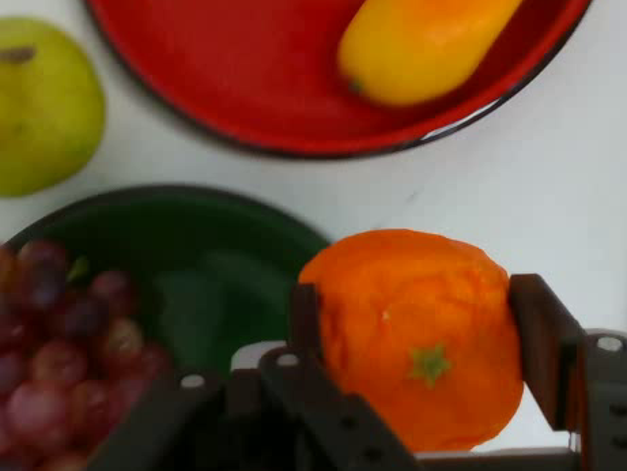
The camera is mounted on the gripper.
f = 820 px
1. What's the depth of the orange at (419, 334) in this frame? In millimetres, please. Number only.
186
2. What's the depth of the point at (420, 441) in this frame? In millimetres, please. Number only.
188
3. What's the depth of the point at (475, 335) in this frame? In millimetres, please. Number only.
187
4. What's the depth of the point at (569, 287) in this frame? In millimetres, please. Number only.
370
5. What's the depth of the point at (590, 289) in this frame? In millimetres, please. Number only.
370
